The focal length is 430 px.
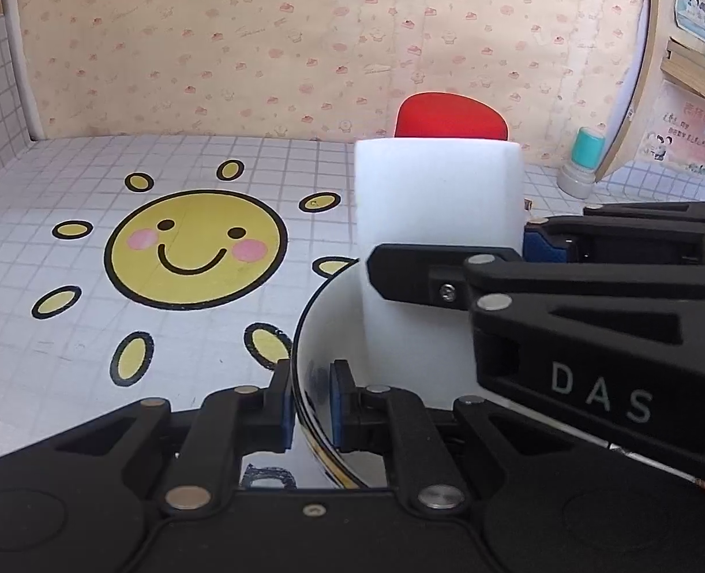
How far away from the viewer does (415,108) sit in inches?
10.30

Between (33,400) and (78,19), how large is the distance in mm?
325

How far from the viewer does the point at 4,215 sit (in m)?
0.258

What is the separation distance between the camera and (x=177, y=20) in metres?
0.289

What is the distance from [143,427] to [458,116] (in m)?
0.257

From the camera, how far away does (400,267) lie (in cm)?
13.2

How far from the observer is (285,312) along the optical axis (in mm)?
230

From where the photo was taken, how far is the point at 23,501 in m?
0.045

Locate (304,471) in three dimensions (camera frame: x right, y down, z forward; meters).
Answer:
(-0.019, 0.078, 0.168)

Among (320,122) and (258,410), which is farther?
(320,122)

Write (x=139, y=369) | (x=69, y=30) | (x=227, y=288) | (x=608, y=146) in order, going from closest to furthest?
(x=139, y=369), (x=227, y=288), (x=69, y=30), (x=608, y=146)

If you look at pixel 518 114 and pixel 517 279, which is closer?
pixel 517 279

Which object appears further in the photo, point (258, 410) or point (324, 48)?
point (324, 48)

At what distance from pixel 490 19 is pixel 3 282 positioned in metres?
0.419

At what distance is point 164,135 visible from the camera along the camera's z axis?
36.3cm

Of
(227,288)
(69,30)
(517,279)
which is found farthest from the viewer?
(69,30)

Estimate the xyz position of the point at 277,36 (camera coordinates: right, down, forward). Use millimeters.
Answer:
(-59, -208, 310)

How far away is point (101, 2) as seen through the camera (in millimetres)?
261

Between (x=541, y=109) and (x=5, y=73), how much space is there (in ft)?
1.715

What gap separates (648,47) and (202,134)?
447 millimetres

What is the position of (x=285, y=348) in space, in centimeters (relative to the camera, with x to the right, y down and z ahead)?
(-3.3, 3.2, 21.4)

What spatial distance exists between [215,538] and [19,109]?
460 millimetres

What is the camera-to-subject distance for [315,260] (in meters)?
0.264
